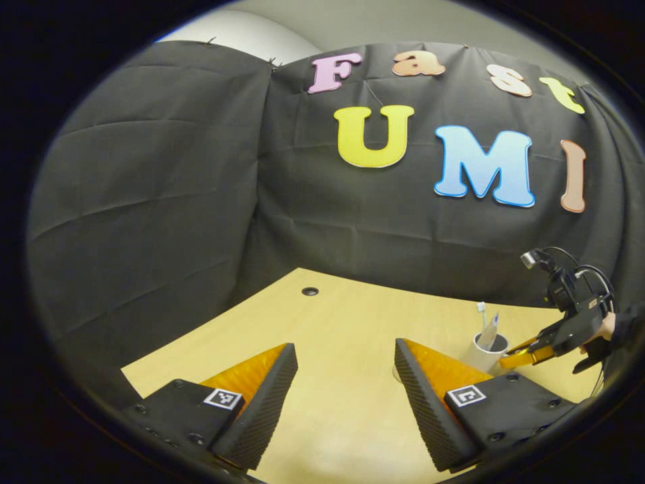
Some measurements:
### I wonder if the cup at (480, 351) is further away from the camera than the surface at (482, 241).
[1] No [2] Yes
1

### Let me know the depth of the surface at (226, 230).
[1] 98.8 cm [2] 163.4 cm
1

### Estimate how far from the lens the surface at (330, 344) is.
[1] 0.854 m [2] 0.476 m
2

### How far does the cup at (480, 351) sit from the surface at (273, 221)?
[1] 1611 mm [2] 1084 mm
2

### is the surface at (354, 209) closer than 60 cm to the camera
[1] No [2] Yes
1

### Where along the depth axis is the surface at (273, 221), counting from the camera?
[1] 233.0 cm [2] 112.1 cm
2

